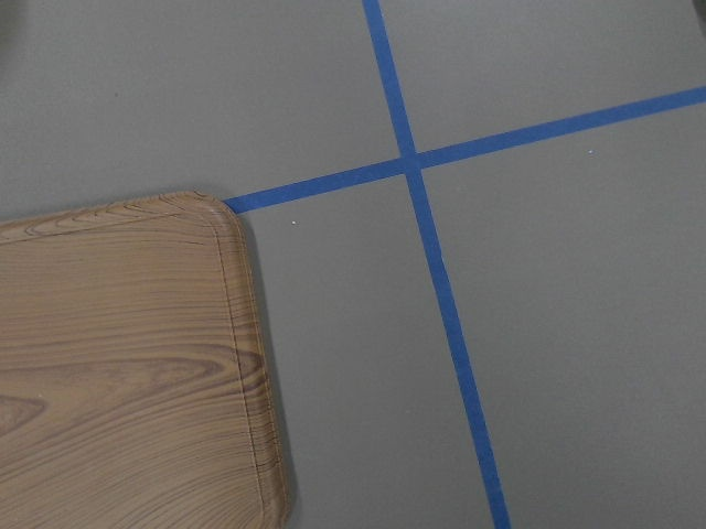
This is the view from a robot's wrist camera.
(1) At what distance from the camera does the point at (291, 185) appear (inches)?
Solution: 12.2 in
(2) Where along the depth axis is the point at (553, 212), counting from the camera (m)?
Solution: 0.318 m
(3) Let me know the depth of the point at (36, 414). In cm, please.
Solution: 27.9 cm
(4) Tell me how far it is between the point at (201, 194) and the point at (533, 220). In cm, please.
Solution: 20.1 cm
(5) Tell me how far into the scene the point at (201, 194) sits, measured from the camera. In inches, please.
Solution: 11.8 in
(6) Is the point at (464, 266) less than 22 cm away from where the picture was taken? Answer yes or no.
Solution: no
